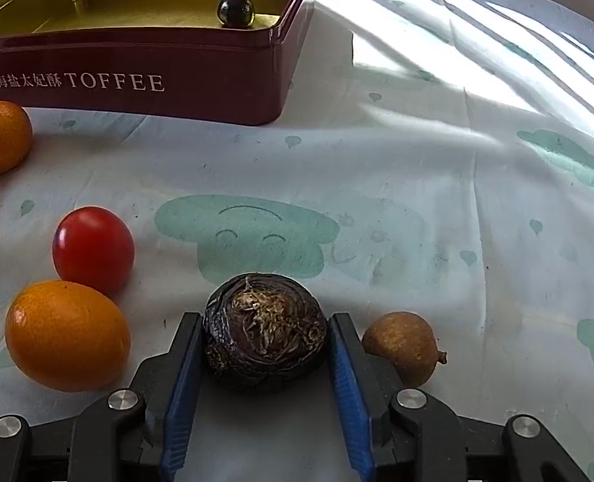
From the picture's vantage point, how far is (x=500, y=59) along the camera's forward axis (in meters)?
0.262

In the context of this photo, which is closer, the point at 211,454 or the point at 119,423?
the point at 119,423

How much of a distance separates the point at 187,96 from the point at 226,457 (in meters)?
0.158

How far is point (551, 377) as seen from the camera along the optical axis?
0.409ft

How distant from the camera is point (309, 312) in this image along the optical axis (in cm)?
11.3

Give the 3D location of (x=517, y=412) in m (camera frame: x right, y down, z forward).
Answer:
(0.080, 0.062, 0.117)

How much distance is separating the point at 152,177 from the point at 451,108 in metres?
0.170

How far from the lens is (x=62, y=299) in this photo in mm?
100

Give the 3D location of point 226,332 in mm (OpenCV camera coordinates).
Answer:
(-19, 25, 105)

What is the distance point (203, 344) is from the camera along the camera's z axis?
0.110 meters

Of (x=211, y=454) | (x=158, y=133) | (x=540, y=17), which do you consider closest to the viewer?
(x=211, y=454)

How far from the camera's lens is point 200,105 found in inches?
7.20

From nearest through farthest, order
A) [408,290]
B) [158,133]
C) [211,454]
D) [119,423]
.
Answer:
1. [119,423]
2. [211,454]
3. [408,290]
4. [158,133]

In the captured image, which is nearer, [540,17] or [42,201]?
[42,201]

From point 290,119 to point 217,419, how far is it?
0.475ft

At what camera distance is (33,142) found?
17.6 centimetres

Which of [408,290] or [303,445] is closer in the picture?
[303,445]

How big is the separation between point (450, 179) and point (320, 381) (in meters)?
0.113

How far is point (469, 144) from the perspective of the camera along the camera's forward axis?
19.5 cm

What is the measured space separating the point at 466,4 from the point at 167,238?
379 mm

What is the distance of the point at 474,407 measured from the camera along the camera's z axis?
4.67 inches

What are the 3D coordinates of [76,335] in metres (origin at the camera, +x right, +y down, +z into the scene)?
(-0.061, 0.027, 0.096)
